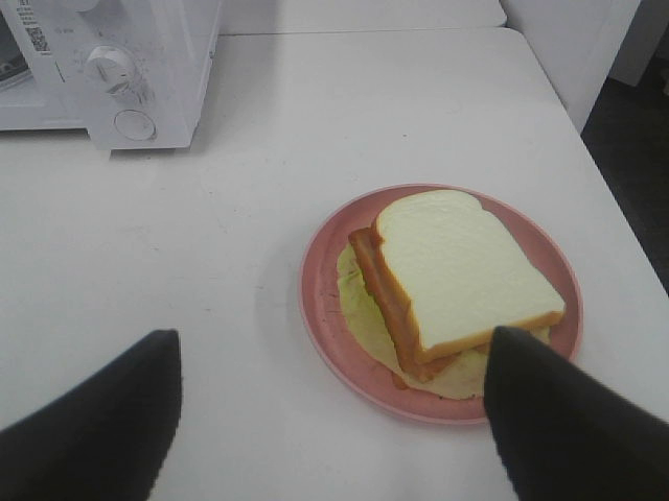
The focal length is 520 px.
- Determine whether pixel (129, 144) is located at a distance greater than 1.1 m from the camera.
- no
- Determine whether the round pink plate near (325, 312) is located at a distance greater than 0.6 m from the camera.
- no
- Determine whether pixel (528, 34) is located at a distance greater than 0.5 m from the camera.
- yes
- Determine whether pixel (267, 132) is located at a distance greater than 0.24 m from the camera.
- yes
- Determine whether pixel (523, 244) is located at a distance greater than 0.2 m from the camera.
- yes
